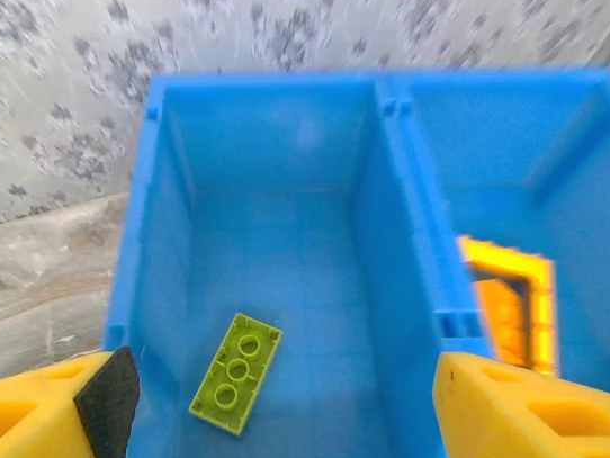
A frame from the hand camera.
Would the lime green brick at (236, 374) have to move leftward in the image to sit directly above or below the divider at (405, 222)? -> No.
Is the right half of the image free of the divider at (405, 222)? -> No.
